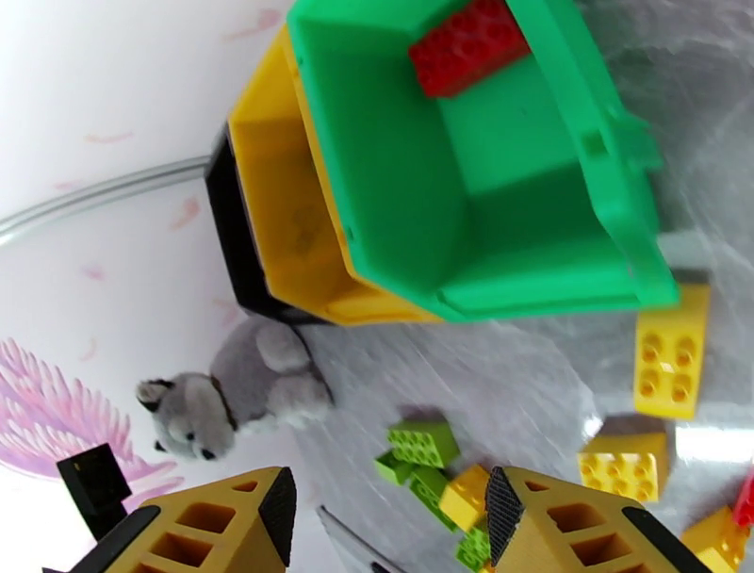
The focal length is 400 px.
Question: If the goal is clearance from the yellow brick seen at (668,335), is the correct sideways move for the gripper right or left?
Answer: left

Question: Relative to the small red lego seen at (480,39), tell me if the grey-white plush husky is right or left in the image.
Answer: left

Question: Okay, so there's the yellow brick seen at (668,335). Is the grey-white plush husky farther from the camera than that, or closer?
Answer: farther

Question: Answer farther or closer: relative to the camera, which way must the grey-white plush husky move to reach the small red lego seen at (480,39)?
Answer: closer

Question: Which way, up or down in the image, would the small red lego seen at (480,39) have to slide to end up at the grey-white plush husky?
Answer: down

